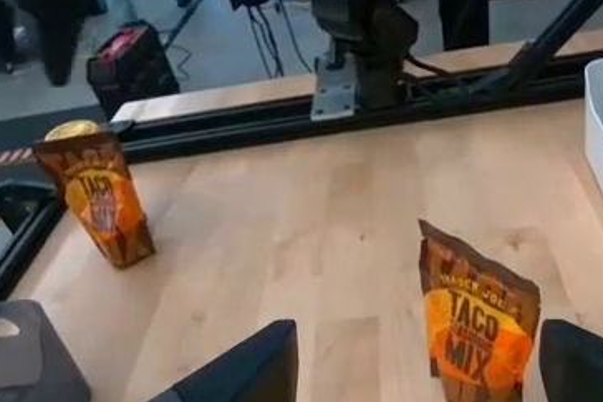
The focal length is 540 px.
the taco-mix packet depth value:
289 mm.
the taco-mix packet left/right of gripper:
Right.
